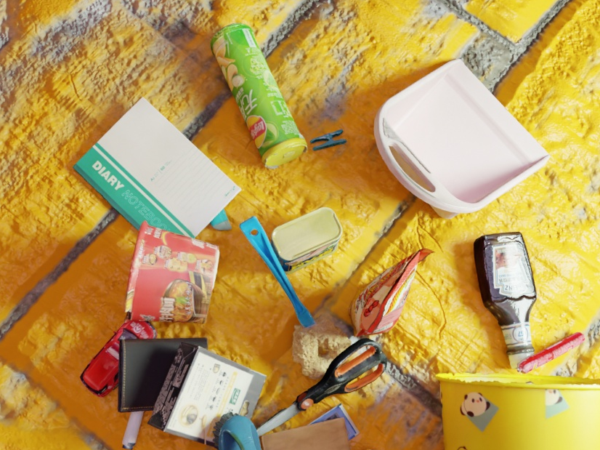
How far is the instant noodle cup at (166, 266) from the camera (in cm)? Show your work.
Edges: (173, 232), (154, 321)
Actual span ≈ 12.3 cm
Apparent span = √((173 − 154)² + (321 − 232)²) = 91 px
Focal length ≈ 670 px
Distance from the camera = focal length × actual span ÷ apparent span = 670 × 12.3 ÷ 91 = 90.6 cm
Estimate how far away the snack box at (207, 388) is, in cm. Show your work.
Edges: (165, 378), (252, 415)
Actual span ≈ 12.6 cm
Apparent span = √((252 − 165)² + (415 − 378)²) = 95 px
Distance from the camera = focal length × actual span ÷ apparent span = 670 × 12.6 ÷ 95 = 88.9 cm
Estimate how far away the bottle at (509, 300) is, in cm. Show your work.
Edges: (489, 234), (516, 368)
Actual span ≈ 19.8 cm
Apparent span = √((516 − 489)² + (368 − 234)²) = 137 px
Distance from the camera = focal length × actual span ÷ apparent span = 670 × 19.8 ÷ 137 = 96.8 cm
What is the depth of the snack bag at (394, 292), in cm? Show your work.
Edges: (422, 248), (378, 334)
Actual span ≈ 12.5 cm
Apparent span = √((422 − 378)² + (334 − 248)²) = 97 px
Distance from the camera = focal length × actual span ÷ apparent span = 670 × 12.5 ÷ 97 = 86.3 cm
